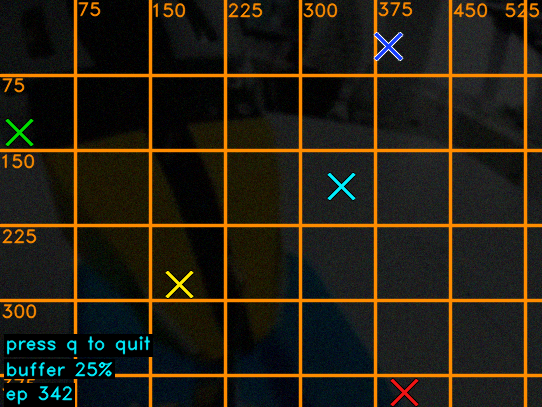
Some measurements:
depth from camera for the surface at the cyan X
464 mm

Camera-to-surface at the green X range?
69 mm

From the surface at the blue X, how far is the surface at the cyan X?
3946 mm

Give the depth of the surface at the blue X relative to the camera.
3769 mm

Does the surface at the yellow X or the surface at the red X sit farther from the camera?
the surface at the red X

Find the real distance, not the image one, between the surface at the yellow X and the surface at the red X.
193 mm

